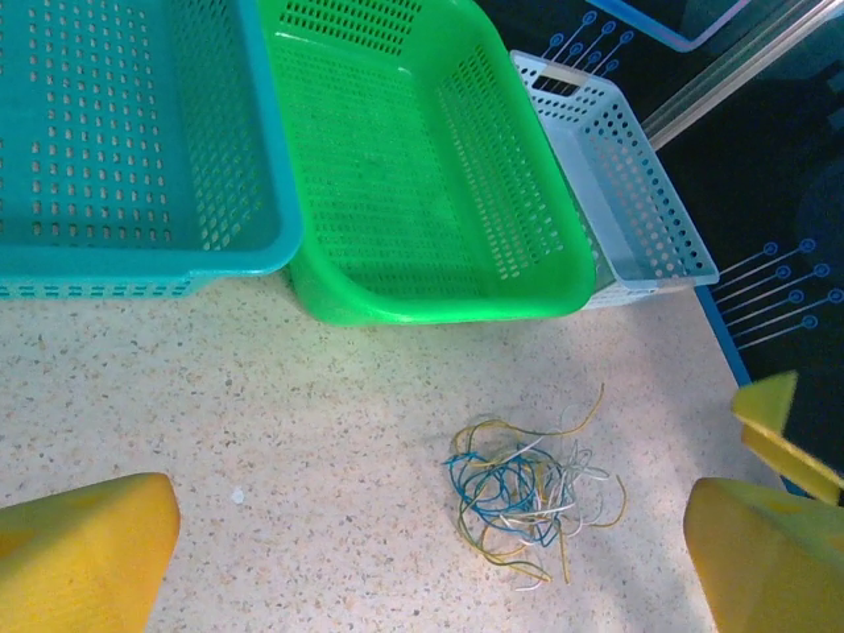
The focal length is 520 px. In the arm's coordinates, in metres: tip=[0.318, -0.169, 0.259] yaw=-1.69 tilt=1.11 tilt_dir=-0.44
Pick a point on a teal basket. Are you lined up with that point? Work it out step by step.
Teal basket: at (148, 177)
Going straight down, the gripper lands at: (182, 580)
Gap right in the picture ≈ -0.085 m
Gap up in the picture ≈ 0.247 m
Picture right, in the arm's axes = (cos(yaw), sin(yaw)) = (cos(-1.69), sin(-1.69)) = (-0.119, -0.993)
Picture up, in the arm's axes = (-sin(yaw), cos(yaw)) = (0.993, -0.119)
Move = gap right × picture right + gap up × picture up = -0.085 × (-0.119, -0.993) + 0.247 × (0.993, -0.119) = (0.255, 0.055) m
Target = tip + move = (0.318, -0.169) + (0.255, 0.055) = (0.573, -0.114) m
Length of the move = √(0.255² + 0.055²) = 0.261 m
Lined up (within 0.02 m)? 0.261 ≥ 0.02, so no
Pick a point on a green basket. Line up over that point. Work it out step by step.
Green basket: at (441, 211)
Going straight down, the gripper lands at: (182, 580)
Gap right in the picture ≈ 0.158 m
Gap up in the picture ≈ 0.330 m
Picture right, in the arm's axes = (cos(yaw), sin(yaw)) = (cos(-1.69), sin(-1.69)) = (-0.119, -0.993)
Picture up, in the arm's axes = (-sin(yaw), cos(yaw)) = (0.993, -0.119)
Move = gap right × picture right + gap up × picture up = 0.158 × (-0.119, -0.993) + 0.330 × (0.993, -0.119) = (0.309, -0.196) m
Target = tip + move = (0.318, -0.169) + (0.309, -0.196) = (0.627, -0.365) m
Length of the move = √(0.309² + (-0.196)²) = 0.366 m
Lined up to begin with (within 0.02 m)? 0.366 ≥ 0.02, so no
